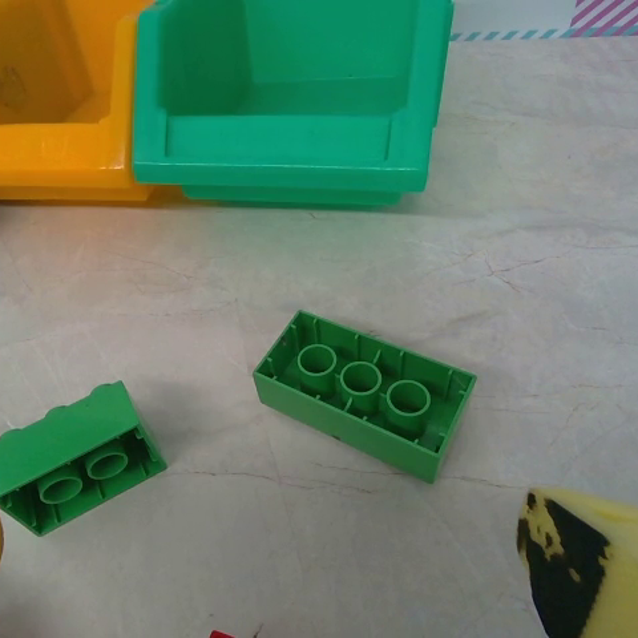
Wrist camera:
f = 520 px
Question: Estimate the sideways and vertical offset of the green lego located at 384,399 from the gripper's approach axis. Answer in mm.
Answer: Right: 41 mm; down: 24 mm.

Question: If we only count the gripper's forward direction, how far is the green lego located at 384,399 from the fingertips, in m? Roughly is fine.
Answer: About 0.07 m.

